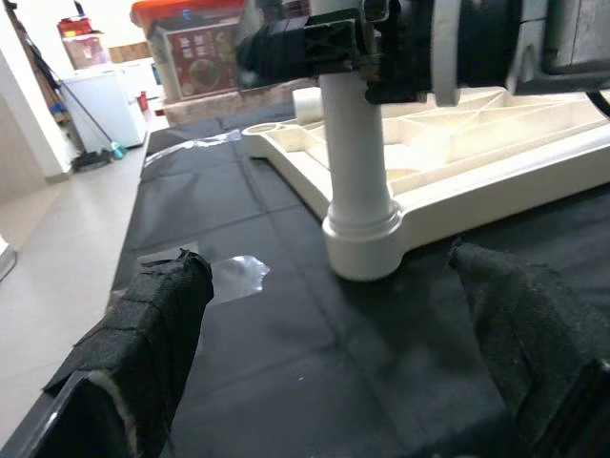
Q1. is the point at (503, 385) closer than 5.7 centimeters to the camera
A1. no

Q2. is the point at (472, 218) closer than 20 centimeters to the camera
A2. no

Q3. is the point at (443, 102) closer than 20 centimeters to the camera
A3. yes

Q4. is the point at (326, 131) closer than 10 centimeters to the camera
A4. no

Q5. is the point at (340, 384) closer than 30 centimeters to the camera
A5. yes

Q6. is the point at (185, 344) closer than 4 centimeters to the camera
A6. no

